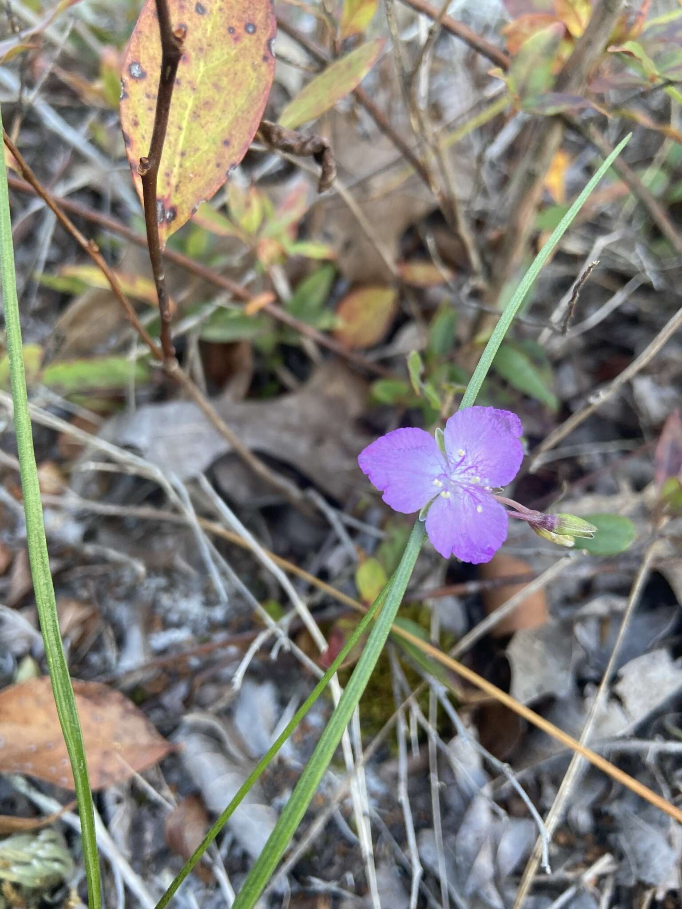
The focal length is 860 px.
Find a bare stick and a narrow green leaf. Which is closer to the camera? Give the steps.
Bare stick: at (198, 273), depth ≈ 17.1 cm
Narrow green leaf: at (530, 280), depth ≈ 12.5 cm
Depths: 12.5 < 17.1
Closer: narrow green leaf
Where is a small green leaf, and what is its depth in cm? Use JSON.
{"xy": [93, 373], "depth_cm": 18.8}
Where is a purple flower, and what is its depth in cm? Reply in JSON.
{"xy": [452, 478], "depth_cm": 12.9}
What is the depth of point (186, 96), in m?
0.130
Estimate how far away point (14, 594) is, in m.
0.176
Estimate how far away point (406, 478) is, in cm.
12.7
